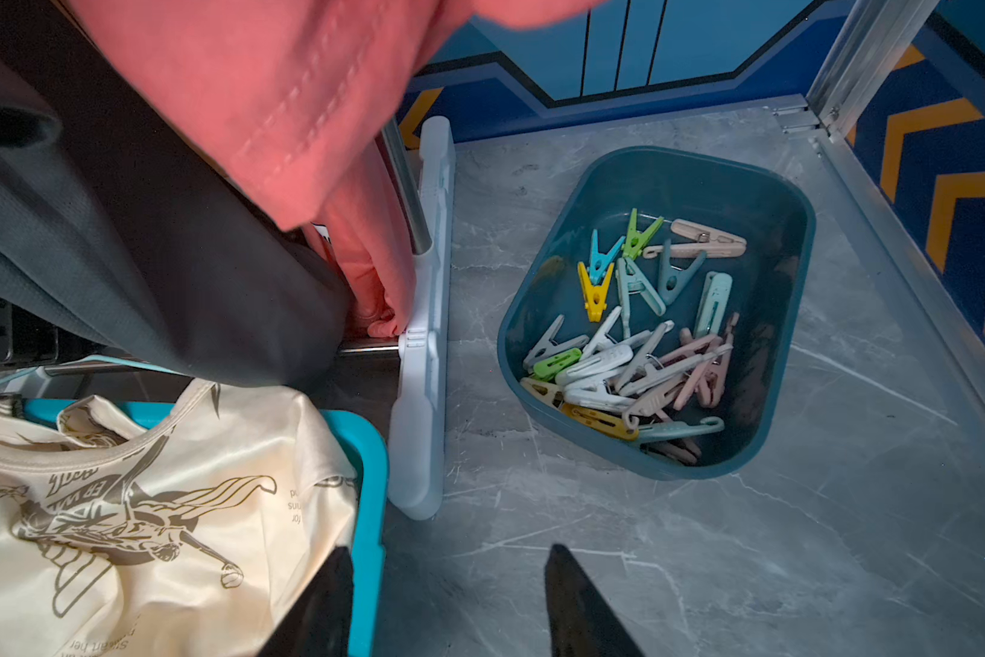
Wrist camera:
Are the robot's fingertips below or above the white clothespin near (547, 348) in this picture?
below
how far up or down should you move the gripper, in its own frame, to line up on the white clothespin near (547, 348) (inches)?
down: 2.6 inches
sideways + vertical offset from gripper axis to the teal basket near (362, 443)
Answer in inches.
left: 1.9 inches, down: 2.4 inches
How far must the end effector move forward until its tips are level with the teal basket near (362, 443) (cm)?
11.2 centimeters
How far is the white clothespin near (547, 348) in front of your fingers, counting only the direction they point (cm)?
22.8 centimeters
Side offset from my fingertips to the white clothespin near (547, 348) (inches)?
right: 3.0 inches
